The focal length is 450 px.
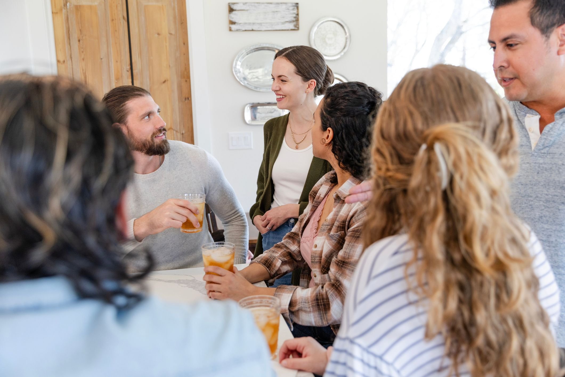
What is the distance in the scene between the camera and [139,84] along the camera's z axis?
3.39 metres

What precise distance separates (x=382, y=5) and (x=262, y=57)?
40.0 inches

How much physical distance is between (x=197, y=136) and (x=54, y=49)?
3.88 feet

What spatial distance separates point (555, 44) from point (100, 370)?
4.57ft

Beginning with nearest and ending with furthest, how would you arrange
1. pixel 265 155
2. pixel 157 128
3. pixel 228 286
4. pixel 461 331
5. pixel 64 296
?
pixel 64 296
pixel 461 331
pixel 228 286
pixel 157 128
pixel 265 155

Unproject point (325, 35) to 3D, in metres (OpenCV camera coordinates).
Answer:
(0.33, -1.15, 3.40)

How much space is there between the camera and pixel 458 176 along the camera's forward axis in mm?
651

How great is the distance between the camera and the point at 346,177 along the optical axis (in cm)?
156

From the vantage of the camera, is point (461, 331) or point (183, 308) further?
point (461, 331)

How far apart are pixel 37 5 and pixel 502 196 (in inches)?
136

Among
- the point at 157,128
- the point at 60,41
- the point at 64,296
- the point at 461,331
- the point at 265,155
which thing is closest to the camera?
the point at 64,296

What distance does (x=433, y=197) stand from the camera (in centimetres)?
67

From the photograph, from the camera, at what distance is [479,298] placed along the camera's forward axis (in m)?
0.68

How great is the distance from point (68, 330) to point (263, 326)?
0.59m

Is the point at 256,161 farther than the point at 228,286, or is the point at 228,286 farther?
the point at 256,161

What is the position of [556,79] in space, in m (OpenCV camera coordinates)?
(0.79, -0.31, 1.30)

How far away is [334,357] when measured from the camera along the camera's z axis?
2.43ft

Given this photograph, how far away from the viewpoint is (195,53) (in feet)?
10.8

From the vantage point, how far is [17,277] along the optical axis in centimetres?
49

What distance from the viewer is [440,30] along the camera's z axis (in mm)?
3957

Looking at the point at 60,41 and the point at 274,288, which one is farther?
the point at 60,41

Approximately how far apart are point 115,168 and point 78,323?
17 centimetres

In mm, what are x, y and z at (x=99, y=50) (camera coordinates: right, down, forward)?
(-1339, -1006, 3322)
